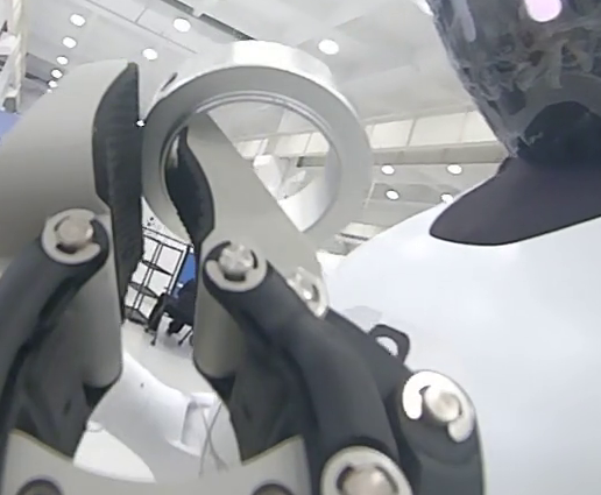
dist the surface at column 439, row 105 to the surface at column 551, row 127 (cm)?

Estimated: 753.3 centimetres.

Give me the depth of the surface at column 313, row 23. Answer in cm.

It's 659.3 centimetres away.

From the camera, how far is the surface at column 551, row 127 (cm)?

It's about 34.3 centimetres away.

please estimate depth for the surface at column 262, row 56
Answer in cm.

Maybe 12.1 centimetres.

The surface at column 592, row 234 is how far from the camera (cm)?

About 30.8 centimetres from the camera.

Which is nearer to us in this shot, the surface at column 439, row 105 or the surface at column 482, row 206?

The surface at column 482, row 206 is nearer.

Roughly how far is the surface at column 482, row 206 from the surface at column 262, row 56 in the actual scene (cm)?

That's roughly 28.1 centimetres.

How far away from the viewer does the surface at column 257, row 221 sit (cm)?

Depth: 10.4 centimetres.

